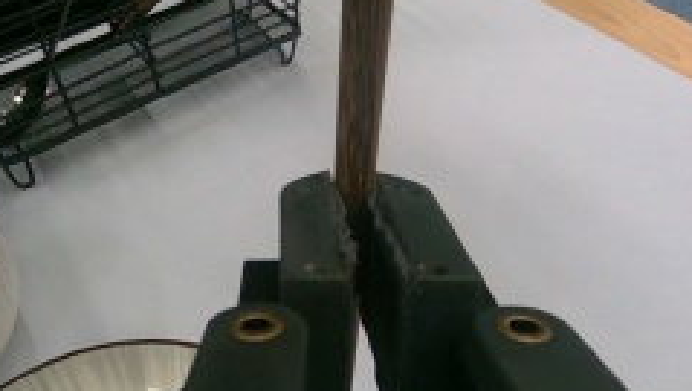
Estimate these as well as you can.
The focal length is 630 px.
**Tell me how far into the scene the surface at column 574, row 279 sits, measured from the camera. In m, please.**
0.307 metres.

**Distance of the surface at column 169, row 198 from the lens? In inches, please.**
The surface at column 169, row 198 sits about 13.7 inches away.

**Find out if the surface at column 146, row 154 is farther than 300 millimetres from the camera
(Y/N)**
Y.

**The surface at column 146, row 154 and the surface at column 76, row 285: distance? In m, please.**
Roughly 0.095 metres in a straight line.

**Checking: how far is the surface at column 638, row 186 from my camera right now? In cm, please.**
Close to 34.6 centimetres.

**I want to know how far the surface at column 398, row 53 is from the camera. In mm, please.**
Close to 431 millimetres.

